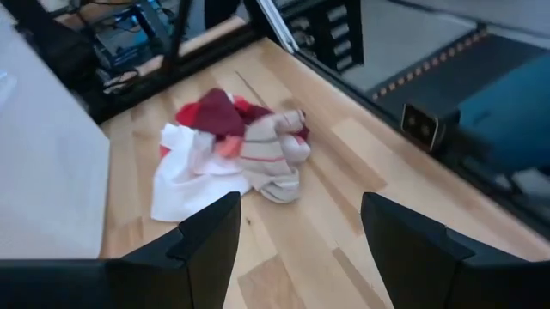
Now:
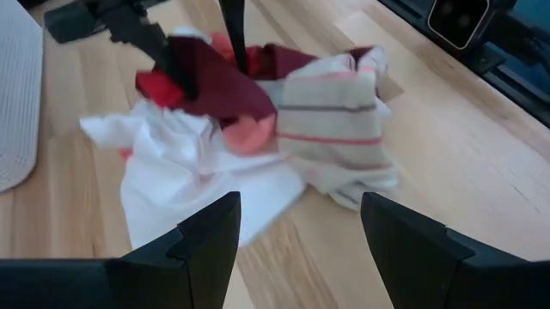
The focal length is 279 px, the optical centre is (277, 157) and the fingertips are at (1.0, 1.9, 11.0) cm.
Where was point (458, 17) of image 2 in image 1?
[421, 127]
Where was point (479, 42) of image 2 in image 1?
[441, 147]
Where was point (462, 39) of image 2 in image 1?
[429, 143]
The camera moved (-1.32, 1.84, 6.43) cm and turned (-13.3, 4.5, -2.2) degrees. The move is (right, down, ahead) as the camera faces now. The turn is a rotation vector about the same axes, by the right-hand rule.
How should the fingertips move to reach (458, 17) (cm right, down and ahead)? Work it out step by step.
Same point in image 1: (421, 127)
Lens distortion: small
Without the rotation = (421, 127) rotated by (13.3, -4.5, 2.2) degrees = (403, 66)
Shift in x = 403 − 458 = -55 px
Pixels from centre = 403 − 277 = 126 px
Depth = (focal length × move right − pixels from centre × move ahead) / shift = (279 × (-1.32) − 126 × 6.43) / (-55) = (-368.28 − 810.18) / (-55) = -1178.46 / (-55) = 21.4 cm
Right of the camera ≈ 14.0 cm
Down from the camera ≈ -10.8 cm
From the fingertips = (right, down, depth) − fingertips = (14.0, -10.8, 21.4) − (1.0, 1.9, 11.0) = (13.0, -12.7, 10.4) cm
Between the fingers? no
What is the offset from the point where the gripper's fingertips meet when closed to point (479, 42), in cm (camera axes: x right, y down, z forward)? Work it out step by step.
Same point in image 1: (441, 147)
Lens distortion: small
Without the rotation = (441, 147) rotated by (13.3, -4.5, 2.2) degrees = (419, 88)
Shift in x = 419 − 479 = -60 px
Pixels from centre = 419 − 277 = 142 px
Depth = (focal length × move right − pixels from centre × move ahead) / shift = (279 × (-1.32) − 142 × 6.43) / (-60) = (-368.28 − 913.06) / (-60) = -1281.34 / (-60) = 21.4 cm
Right of the camera ≈ 15.8 cm
Down from the camera ≈ -8.9 cm
From the fingertips = (right, down, depth) − fingertips = (15.8, -8.9, 21.4) − (1.0, 1.9, 11.0) = (14.8, -10.8, 10.4) cm
Between the fingers? no
